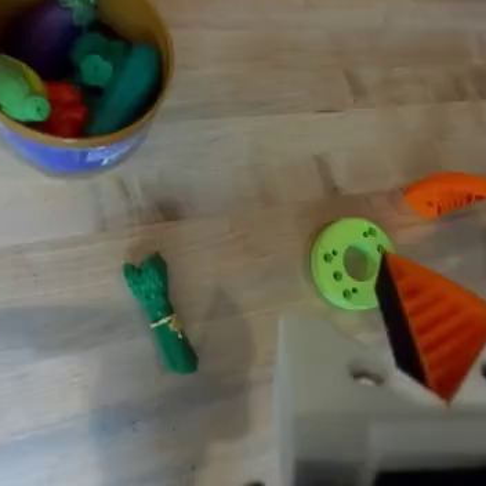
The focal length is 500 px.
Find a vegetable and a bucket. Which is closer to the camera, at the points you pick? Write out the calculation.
Vegetable: at (162, 316), depth ≈ 40.6 cm
Bucket: at (72, 153), depth ≈ 35.1 cm
Comparison: 35.1 < 40.6
Answer: bucket
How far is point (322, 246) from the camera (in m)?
0.47
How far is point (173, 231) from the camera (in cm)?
44.2
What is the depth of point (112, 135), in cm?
34.1
